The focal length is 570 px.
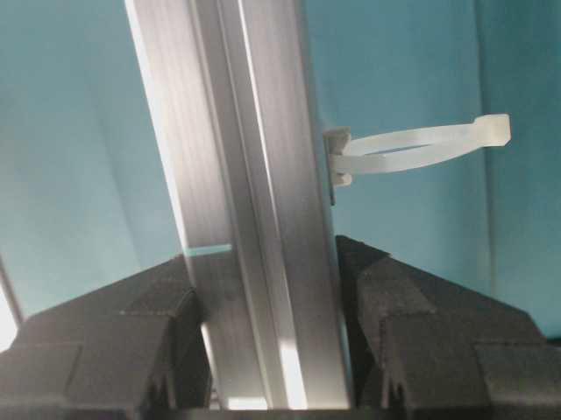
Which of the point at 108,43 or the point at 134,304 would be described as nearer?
the point at 134,304

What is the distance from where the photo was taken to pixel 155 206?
0.52m

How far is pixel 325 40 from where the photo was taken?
1.533ft

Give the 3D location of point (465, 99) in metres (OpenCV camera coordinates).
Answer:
(0.157, -0.099, 0.475)

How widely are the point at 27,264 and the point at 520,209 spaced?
45.3 cm

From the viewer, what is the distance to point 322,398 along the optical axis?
0.409ft

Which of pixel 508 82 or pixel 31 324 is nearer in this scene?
pixel 31 324

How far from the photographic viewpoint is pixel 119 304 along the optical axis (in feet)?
0.32

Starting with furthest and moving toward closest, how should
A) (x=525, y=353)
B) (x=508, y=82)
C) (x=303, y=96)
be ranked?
(x=508, y=82) > (x=303, y=96) > (x=525, y=353)

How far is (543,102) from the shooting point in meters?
0.45

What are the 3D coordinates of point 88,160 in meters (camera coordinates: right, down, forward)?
(-0.168, -0.052, 0.510)

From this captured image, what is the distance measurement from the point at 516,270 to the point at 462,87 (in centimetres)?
16.8

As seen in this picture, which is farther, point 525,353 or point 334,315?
point 334,315

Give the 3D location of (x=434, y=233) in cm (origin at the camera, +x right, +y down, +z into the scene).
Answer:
(13.8, 1.3, 50.0)

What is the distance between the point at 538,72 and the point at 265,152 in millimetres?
404

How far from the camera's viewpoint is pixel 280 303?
0.393 ft

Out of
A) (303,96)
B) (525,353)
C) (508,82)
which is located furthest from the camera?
(508,82)

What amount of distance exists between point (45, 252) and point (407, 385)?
521 mm

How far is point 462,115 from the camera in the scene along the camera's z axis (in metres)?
0.48

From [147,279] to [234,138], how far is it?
32mm

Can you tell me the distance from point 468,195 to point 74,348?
1.479 ft

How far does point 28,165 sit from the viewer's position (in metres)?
0.51

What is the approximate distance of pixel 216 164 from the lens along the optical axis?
0.363 feet
